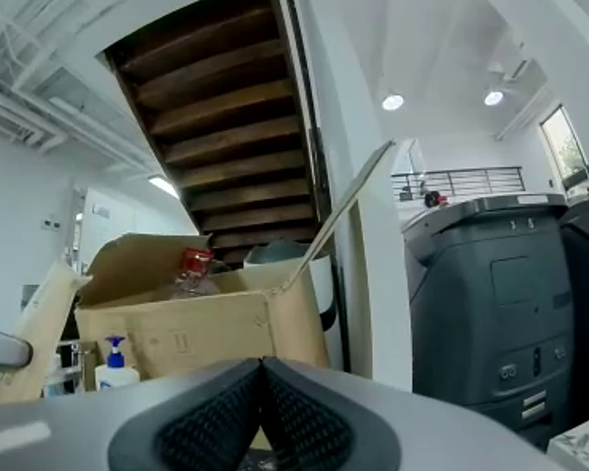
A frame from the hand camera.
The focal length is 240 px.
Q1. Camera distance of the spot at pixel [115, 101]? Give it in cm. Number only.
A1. 152

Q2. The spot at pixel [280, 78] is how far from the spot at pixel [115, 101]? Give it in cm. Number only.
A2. 137

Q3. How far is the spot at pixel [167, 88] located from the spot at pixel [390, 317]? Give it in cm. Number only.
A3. 189

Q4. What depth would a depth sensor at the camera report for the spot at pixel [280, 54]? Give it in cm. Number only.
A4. 133

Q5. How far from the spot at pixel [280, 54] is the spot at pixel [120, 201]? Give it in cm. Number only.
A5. 272

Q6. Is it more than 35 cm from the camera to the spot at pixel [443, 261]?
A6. yep

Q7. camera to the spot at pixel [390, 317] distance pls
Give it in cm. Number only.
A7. 52

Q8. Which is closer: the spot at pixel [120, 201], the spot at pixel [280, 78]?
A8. spot at pixel [280, 78]

